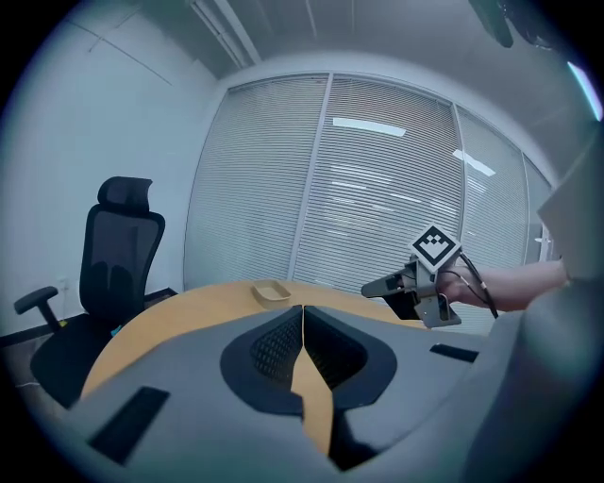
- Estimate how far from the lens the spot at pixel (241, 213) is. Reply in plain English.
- Looks like 1026 millimetres.
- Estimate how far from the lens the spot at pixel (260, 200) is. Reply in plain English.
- Looks like 989 millimetres.
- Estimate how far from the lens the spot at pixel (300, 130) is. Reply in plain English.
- Looks like 909 millimetres.
